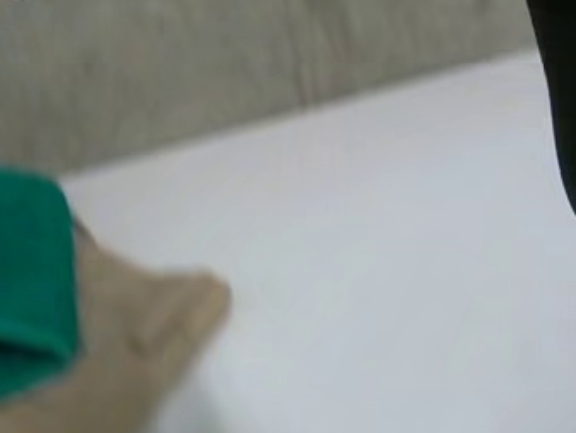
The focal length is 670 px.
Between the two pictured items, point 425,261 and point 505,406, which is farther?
point 425,261

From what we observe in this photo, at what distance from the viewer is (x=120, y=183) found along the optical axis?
0.579m

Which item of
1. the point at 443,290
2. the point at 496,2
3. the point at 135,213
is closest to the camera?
the point at 443,290

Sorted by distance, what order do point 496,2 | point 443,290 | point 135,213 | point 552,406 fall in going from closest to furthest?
point 552,406
point 443,290
point 135,213
point 496,2

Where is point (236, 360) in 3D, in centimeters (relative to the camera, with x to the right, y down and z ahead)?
(-2.5, 6.8, 32.6)

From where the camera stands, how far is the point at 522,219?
15.87 inches

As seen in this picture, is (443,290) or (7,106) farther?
(7,106)

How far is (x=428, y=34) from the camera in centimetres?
70.2

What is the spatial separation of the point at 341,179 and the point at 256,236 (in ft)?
0.310

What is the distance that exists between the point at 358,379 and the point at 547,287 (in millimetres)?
112

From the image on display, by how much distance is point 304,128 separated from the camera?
0.622 meters

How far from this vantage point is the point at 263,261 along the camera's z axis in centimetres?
40.5

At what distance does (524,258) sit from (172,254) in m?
0.212

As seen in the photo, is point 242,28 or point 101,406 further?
point 242,28

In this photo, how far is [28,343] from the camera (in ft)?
1.078

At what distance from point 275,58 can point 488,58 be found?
0.813 feet

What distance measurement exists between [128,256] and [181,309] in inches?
4.72

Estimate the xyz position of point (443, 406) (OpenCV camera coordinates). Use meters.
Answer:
(0.063, 0.077, 0.281)

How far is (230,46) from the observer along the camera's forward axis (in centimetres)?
63.7

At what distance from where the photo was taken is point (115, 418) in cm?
29.5

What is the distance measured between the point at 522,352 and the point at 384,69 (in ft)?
1.483

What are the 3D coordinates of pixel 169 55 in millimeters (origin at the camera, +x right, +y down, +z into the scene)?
(-112, -153, 620)

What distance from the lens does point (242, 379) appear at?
1.027ft
